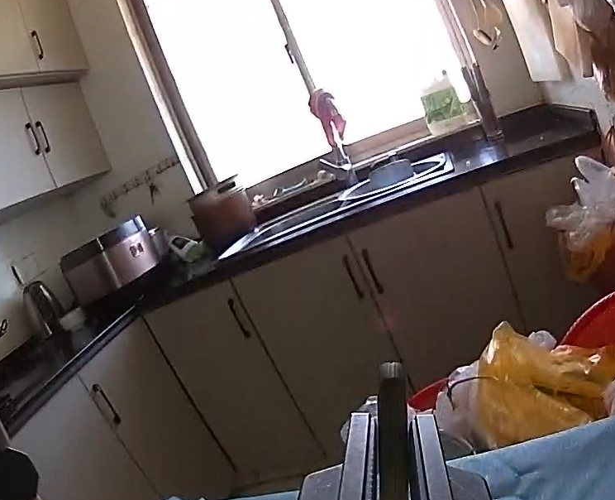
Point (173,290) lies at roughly 1.54 m from the camera.
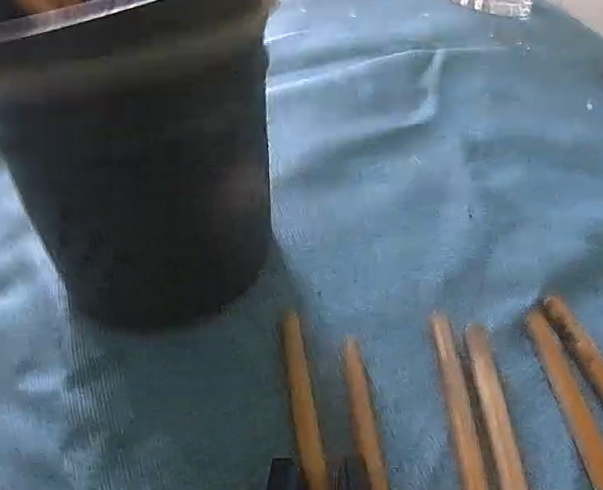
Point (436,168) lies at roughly 0.21 m from the camera.
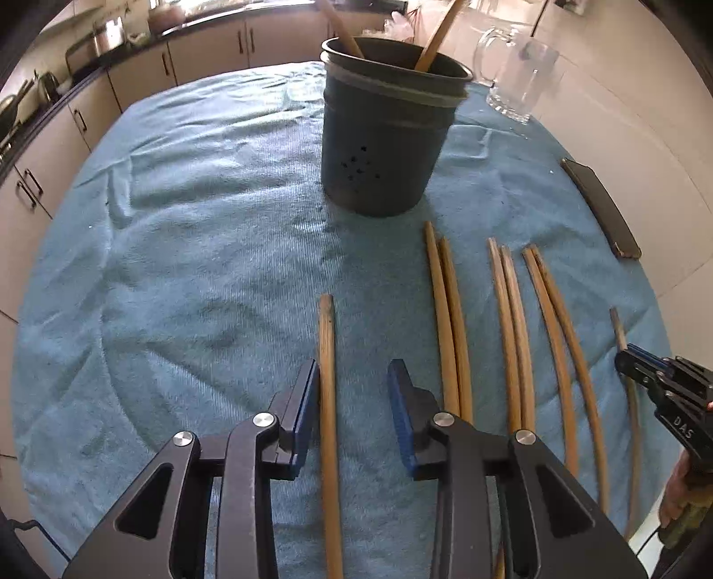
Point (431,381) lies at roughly 0.13 m from the camera.
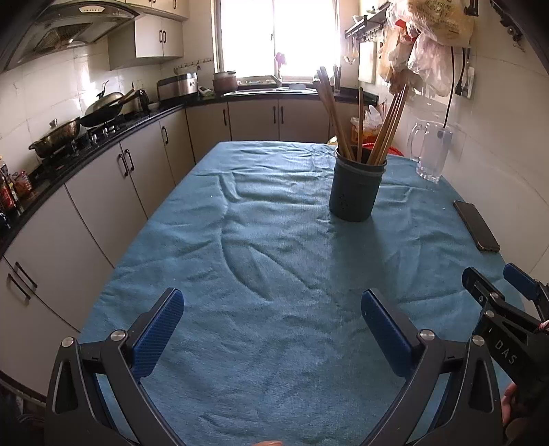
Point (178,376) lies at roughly 0.15 m from the camera.
